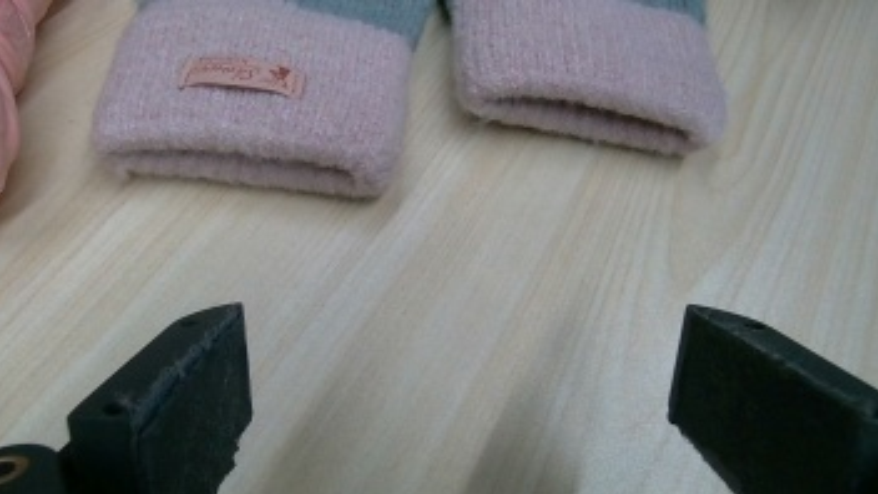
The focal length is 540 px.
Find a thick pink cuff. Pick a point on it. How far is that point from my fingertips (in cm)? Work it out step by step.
Where the fingertips would meet: at (463, 330), depth ≈ 11.2 cm
Thick pink cuff: at (587, 68), depth ≈ 15.0 cm
Forward = object depth - fingertip depth = 15.0 - 11.2 = 3.8 cm
Right of the fingertips ≈ 3.8 cm
Down from the fingertips ≈ -7.1 cm
Total distance = √(forward² + right² + down²) = √(3.8² + 3.8² + (-7.1)²) = 8.9 cm
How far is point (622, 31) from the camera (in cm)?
16.1
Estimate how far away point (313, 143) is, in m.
0.13
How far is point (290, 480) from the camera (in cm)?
11.5
